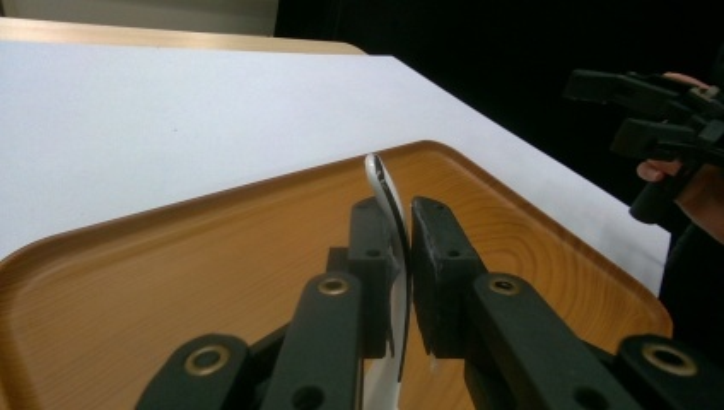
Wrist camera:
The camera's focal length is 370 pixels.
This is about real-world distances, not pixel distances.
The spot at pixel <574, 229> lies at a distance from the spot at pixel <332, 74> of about 340mm.
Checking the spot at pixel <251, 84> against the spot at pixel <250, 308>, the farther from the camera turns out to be the spot at pixel <251, 84>.
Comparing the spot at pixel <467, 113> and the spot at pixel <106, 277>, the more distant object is the spot at pixel <467, 113>.
